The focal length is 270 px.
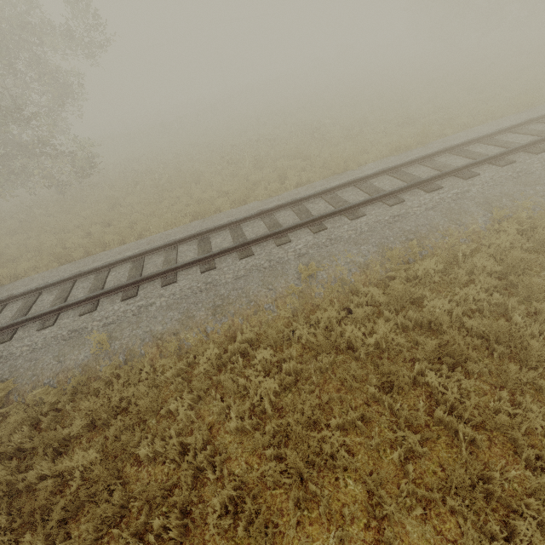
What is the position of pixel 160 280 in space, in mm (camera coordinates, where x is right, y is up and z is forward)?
(-3060, -221, 7445)

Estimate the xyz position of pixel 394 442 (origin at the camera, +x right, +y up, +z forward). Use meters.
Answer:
(1.72, -2.39, 3.83)

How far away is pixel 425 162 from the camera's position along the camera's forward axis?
30.7 ft

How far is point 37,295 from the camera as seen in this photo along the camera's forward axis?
8.24 metres

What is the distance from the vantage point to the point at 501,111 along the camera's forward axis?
12.3 metres

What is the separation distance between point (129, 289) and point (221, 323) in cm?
306

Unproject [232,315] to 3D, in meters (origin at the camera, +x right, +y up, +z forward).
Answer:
(-0.90, -0.98, 6.20)

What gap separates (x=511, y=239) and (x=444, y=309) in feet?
8.33

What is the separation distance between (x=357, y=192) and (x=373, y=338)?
5640mm

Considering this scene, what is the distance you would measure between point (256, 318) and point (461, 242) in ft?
17.3

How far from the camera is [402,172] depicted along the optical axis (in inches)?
360

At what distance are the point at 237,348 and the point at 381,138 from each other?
13175 millimetres

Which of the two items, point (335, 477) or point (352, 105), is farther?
point (352, 105)

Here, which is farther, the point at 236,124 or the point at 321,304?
the point at 236,124

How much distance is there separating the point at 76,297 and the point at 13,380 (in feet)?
7.90

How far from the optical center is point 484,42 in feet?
102

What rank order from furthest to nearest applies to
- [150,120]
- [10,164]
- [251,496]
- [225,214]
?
[150,120], [10,164], [225,214], [251,496]

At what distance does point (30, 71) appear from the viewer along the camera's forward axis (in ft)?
45.9

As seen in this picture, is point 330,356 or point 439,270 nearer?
point 330,356

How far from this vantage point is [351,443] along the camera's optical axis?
13.2ft

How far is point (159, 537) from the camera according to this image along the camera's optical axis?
3744 mm

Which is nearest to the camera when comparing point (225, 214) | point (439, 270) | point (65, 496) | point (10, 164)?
point (65, 496)

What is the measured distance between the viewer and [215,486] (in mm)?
3990
